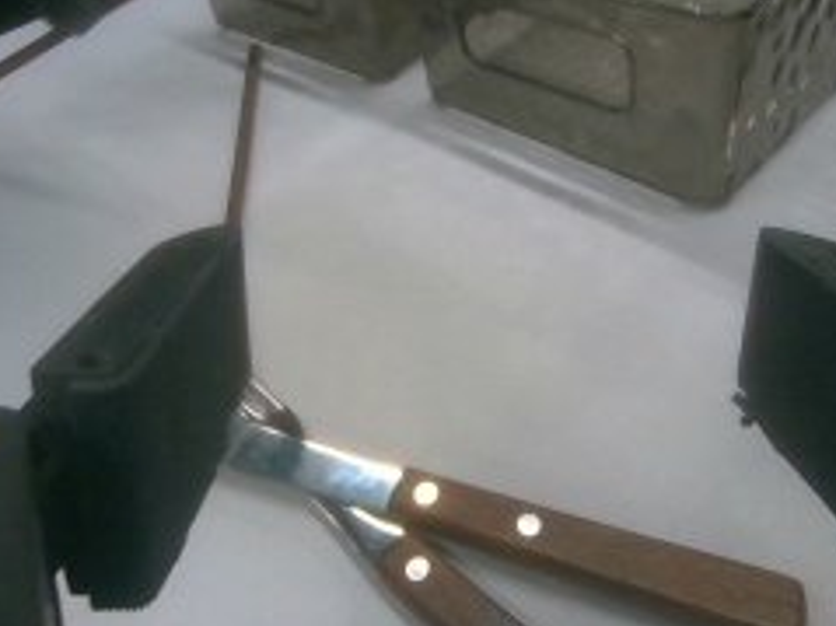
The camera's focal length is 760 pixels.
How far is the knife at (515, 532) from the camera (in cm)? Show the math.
Real size: about 1.3 cm
Opposite edges: (508, 556), (526, 503)
Size in pixels = sqrt((526 - 508)^2 + (556 - 503)^2) = 56 px
Depth = focal length * real size / size in pixels = 760 * 1.3 / 56 = 17.6 cm
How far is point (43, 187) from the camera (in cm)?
36.2
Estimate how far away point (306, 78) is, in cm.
40.0
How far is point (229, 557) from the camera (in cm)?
20.3
